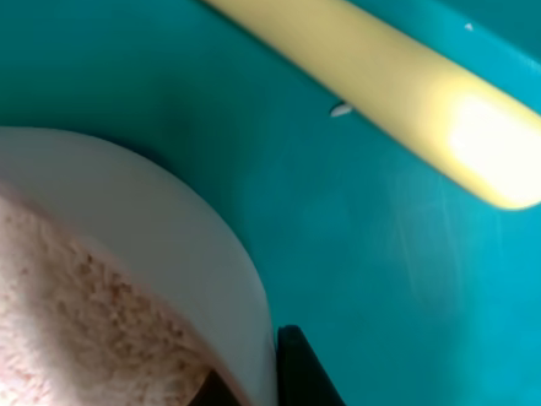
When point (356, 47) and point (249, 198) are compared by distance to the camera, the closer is point (356, 47).
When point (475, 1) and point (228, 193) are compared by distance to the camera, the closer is point (475, 1).
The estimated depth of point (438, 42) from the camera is 3.4 inches.
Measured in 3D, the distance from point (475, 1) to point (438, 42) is 0.4 inches.
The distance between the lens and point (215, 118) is 3.7 inches.
